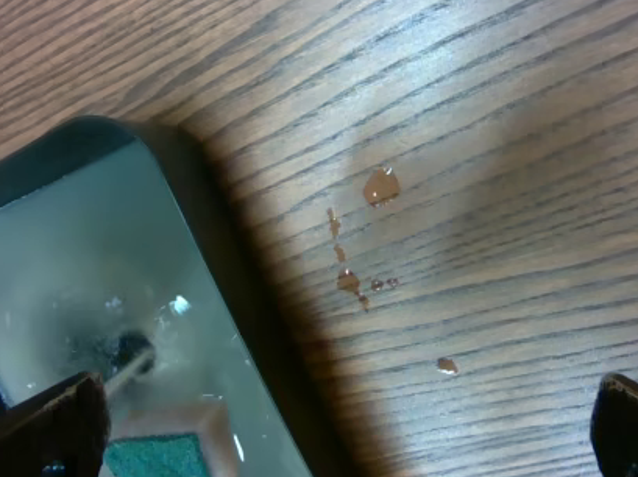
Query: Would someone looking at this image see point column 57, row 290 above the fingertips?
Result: Yes.
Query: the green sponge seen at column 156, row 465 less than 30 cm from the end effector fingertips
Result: Yes.
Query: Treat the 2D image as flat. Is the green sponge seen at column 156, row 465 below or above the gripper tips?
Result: Below.
